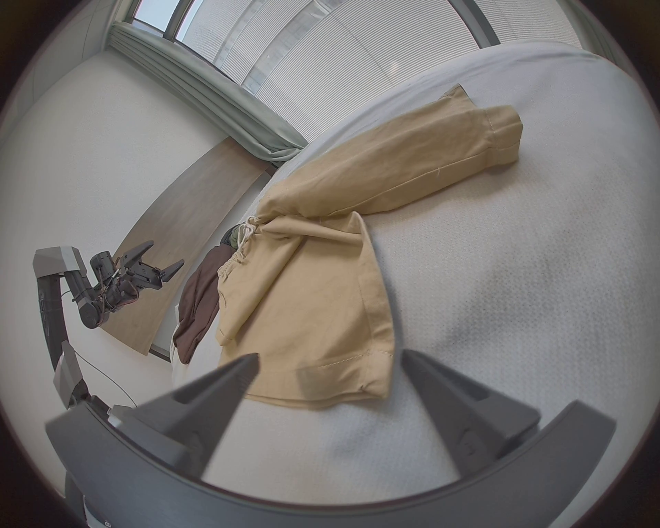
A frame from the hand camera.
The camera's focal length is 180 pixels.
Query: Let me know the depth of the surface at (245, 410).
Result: 11.7 cm.
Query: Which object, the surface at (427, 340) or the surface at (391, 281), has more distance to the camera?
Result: The surface at (391, 281).
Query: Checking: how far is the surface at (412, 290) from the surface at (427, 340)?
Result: 2.7 cm.
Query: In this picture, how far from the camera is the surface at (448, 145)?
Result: 8.4 cm.
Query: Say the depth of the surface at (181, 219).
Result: 78.7 cm.
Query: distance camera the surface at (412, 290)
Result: 8.8 cm.
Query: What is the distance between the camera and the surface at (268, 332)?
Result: 15.8 cm.
